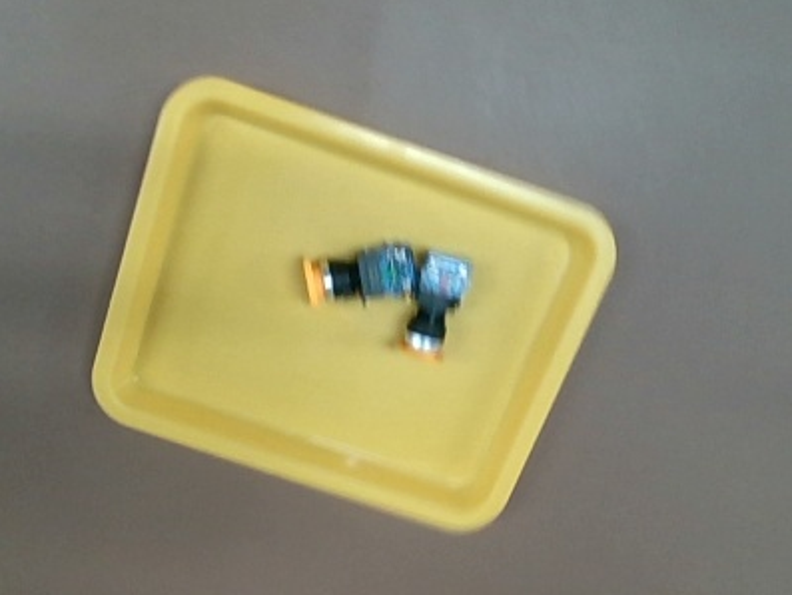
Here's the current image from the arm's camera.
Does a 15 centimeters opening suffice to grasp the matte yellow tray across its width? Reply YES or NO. NO
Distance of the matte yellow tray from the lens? Approx. 60.6 centimeters
